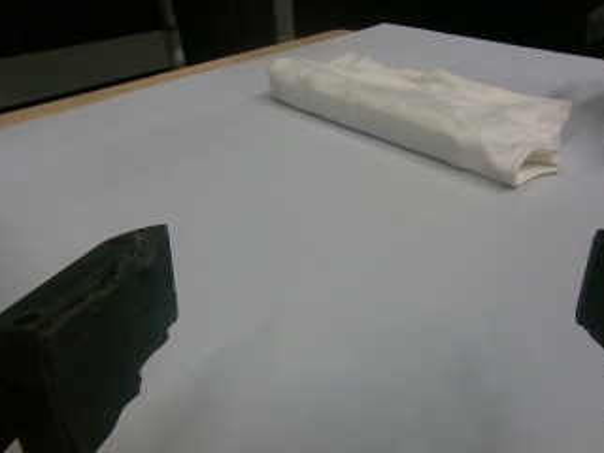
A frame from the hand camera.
Say which is nearer to the lens: pixel (503, 193) or the folded garment at pixel (429, 108). Pixel (503, 193) is closer to the camera.
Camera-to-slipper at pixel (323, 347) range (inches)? I can't answer that: there isn't a slipper in the photo.
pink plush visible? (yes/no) no
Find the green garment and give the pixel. I'd need a view that shows the green garment, and this one doesn't.
